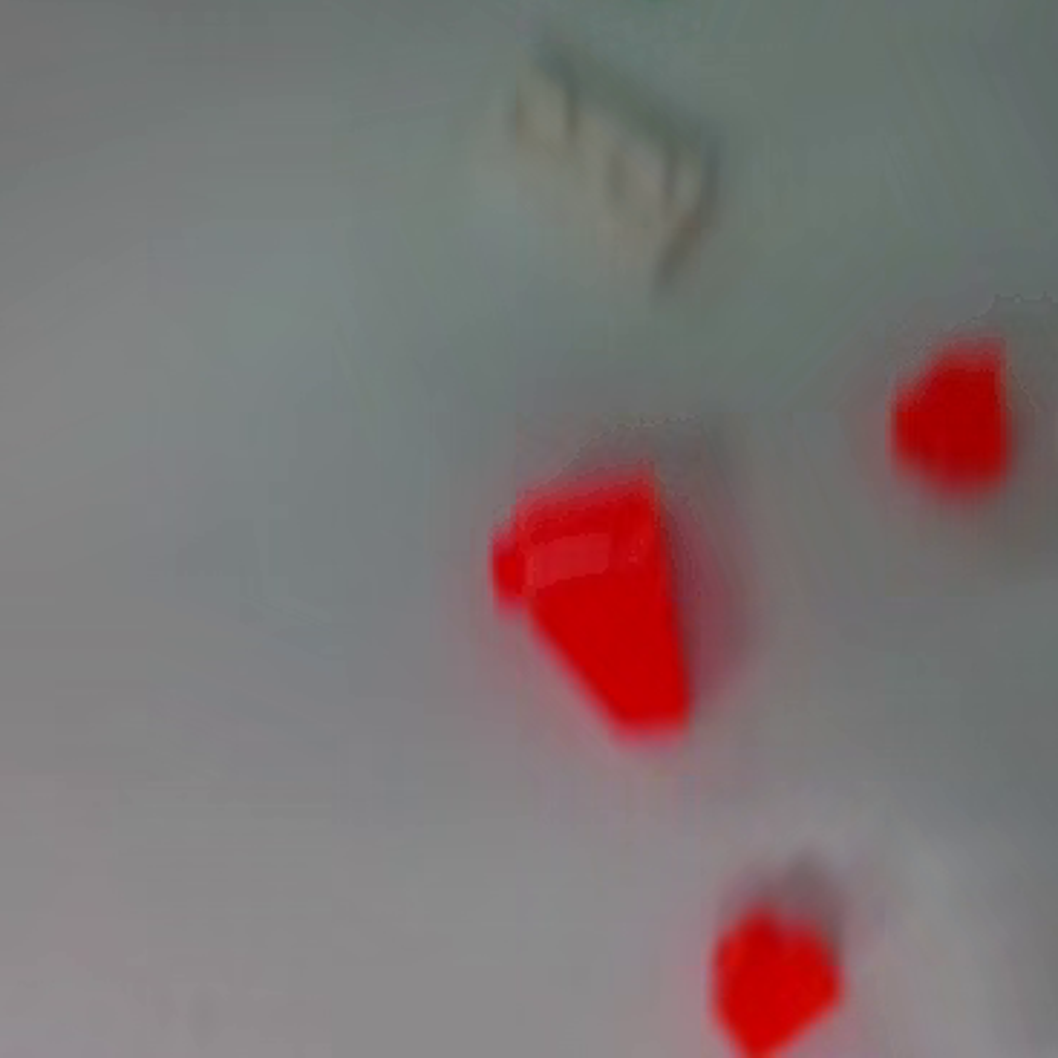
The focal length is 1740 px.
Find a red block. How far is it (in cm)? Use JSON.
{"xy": [580, 566], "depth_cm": 23.1}
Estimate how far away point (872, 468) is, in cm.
24.7
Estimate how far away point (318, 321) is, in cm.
24.8
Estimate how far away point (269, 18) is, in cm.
25.4
